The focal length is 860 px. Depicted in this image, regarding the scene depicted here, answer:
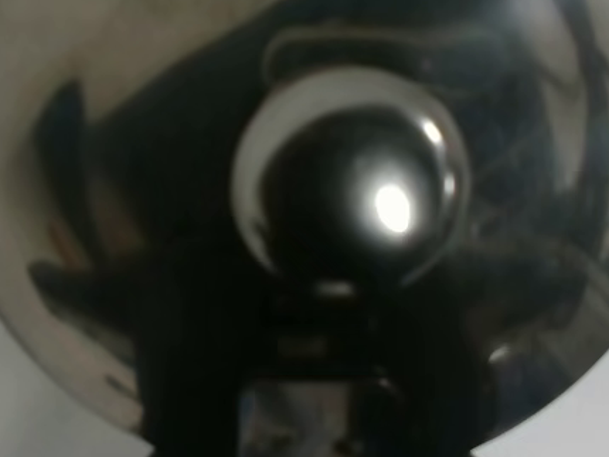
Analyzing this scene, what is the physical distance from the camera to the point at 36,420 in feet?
0.616

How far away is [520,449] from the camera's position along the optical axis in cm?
19.3

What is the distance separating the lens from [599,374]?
0.621 feet

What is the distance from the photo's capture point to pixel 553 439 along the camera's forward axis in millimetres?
192
